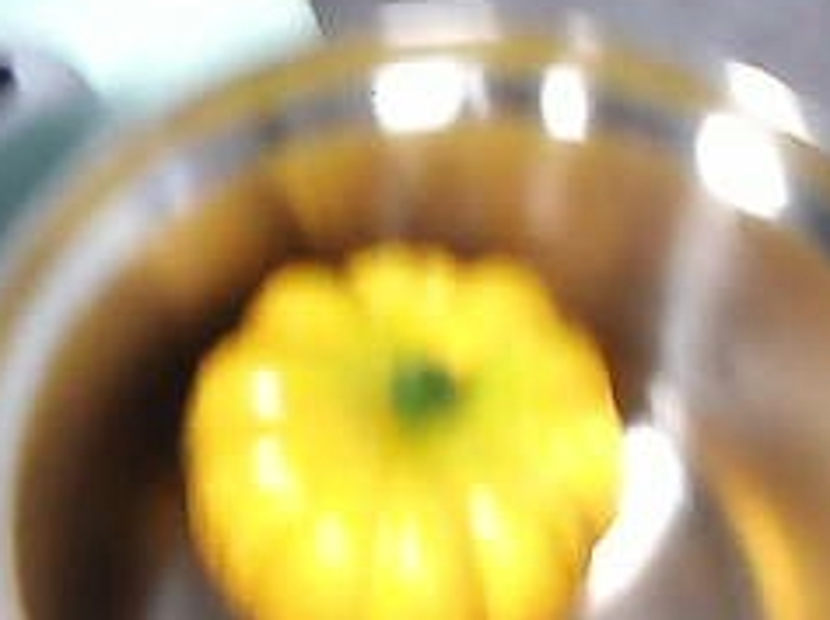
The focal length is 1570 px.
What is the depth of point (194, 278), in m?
0.270
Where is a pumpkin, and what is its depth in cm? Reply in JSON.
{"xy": [400, 422], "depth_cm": 26.4}
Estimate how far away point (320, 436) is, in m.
0.261
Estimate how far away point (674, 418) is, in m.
0.291
